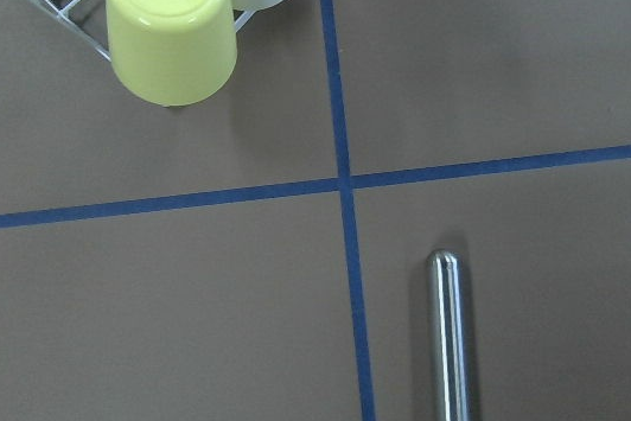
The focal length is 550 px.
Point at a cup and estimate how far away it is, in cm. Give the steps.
Location: (171, 31)
Endpoints: (107, 22), (231, 11)
Size in the image = √((231 - 107)² + (22 - 11)²) = 124 px
True size ≈ 6.2 cm
Distance = focal length · true size / size in the image = 550 · 6.2 / 124 = 27.5 cm
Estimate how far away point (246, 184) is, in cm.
41.0
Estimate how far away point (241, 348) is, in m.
0.398
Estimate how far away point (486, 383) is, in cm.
39.6
